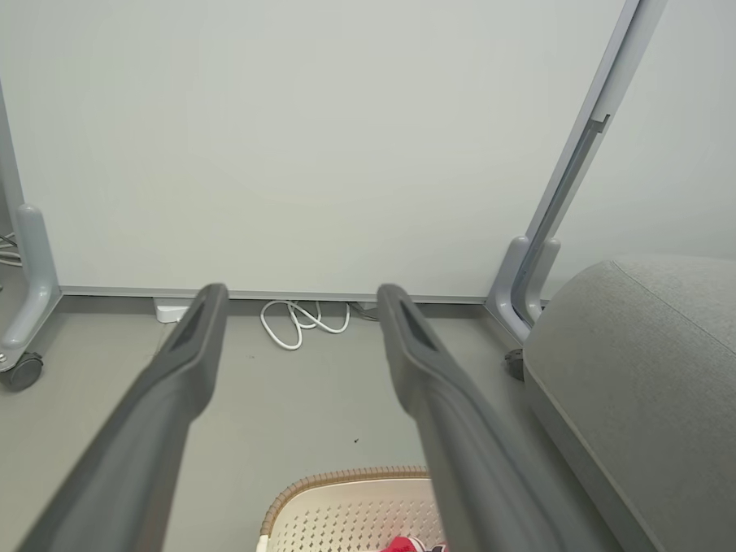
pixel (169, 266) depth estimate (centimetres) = 71
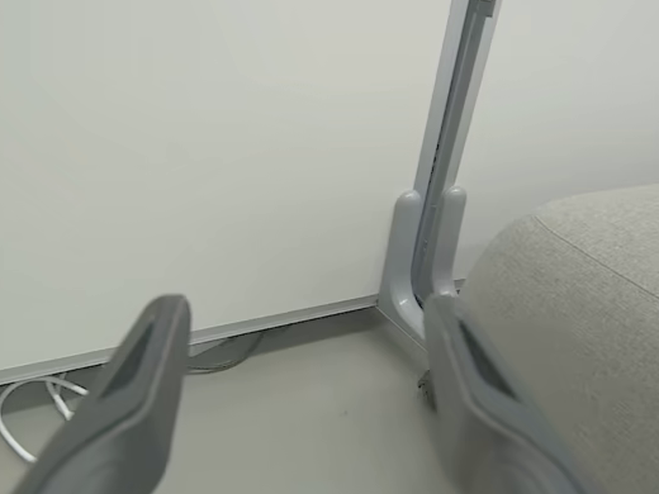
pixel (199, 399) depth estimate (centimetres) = 77
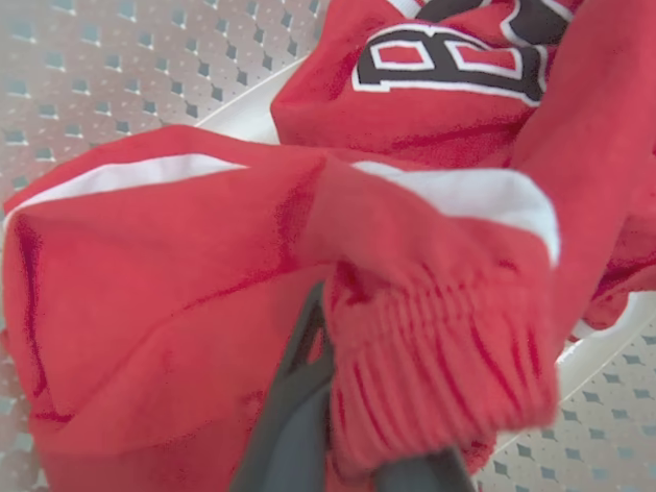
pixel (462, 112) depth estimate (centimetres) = 15
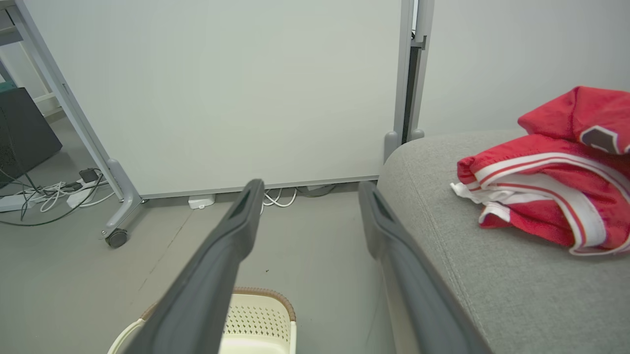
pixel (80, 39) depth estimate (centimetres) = 60
